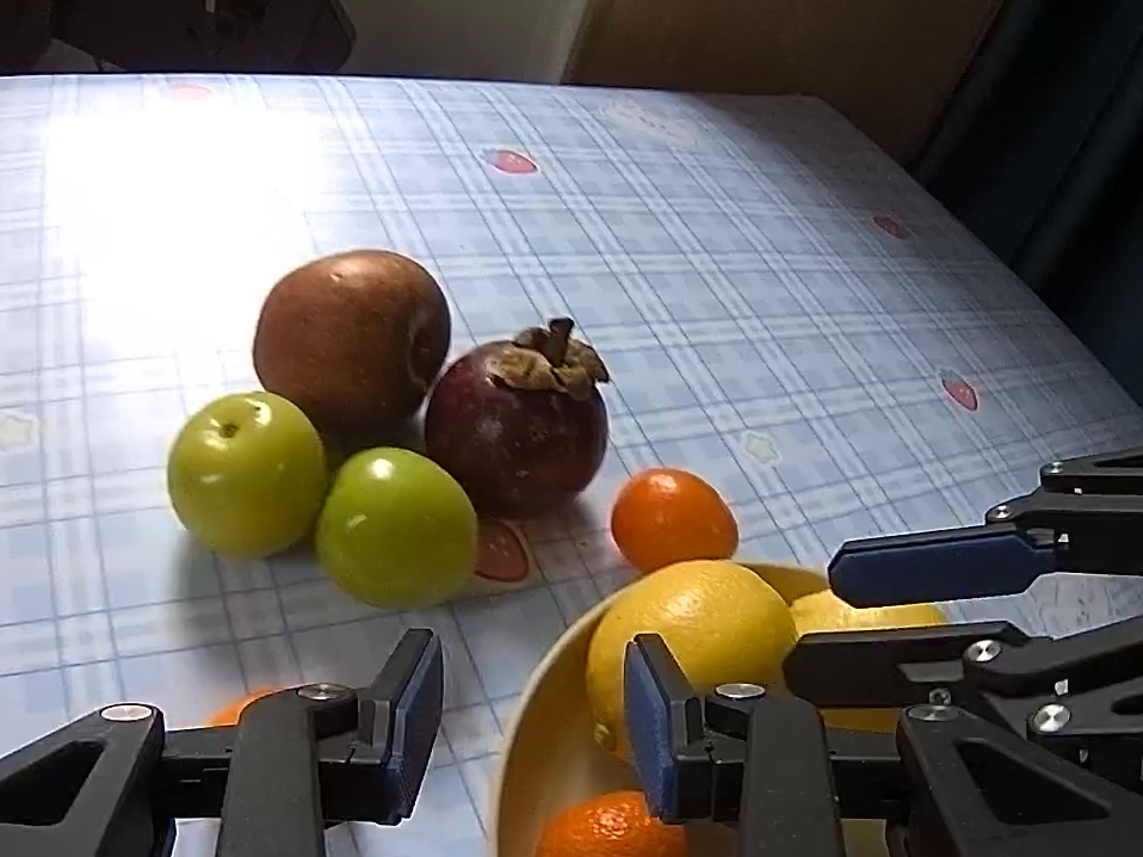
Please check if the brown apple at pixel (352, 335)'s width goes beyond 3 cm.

Yep.

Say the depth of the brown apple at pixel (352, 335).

About 25.0 cm.

